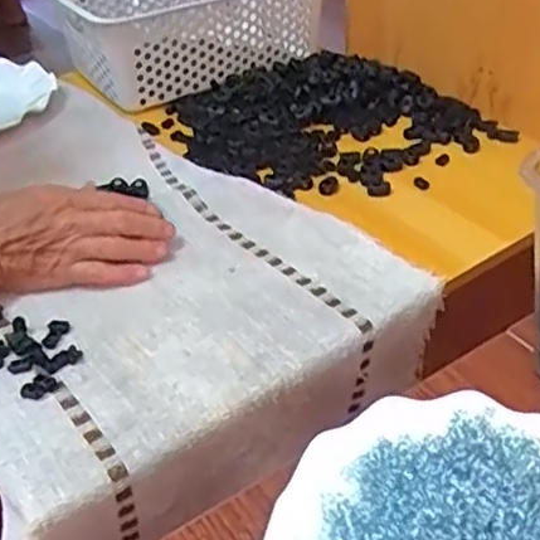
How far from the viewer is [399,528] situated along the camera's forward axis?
0.354m

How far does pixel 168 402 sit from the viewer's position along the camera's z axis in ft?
1.638

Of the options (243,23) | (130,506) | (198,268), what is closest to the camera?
(130,506)

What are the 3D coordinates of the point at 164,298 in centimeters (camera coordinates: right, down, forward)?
(-8.2, 2.2, 58.2)

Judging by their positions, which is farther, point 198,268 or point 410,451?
point 198,268

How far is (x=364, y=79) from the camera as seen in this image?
823 mm

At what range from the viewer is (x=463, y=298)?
0.597 metres

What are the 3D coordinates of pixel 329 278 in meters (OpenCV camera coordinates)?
(0.047, 0.007, 0.589)

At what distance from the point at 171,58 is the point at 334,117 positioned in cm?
19.4

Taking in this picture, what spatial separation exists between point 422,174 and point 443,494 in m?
0.412

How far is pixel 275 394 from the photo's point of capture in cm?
51.0

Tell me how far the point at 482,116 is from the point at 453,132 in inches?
2.25

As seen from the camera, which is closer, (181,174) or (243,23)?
(181,174)

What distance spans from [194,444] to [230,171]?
1.015 feet

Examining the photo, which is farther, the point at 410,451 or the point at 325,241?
the point at 325,241

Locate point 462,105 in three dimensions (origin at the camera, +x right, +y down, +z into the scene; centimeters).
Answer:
(21.0, -17.9, 80.0)

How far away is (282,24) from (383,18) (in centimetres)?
12.1

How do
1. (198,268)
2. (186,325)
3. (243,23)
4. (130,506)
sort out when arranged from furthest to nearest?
(243,23) > (198,268) > (186,325) > (130,506)

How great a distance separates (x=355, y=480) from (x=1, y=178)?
51.9 centimetres

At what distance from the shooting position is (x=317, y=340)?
53.5cm

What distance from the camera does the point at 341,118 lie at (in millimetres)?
784

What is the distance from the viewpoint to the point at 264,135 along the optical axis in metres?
0.757

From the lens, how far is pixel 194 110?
32.14 inches
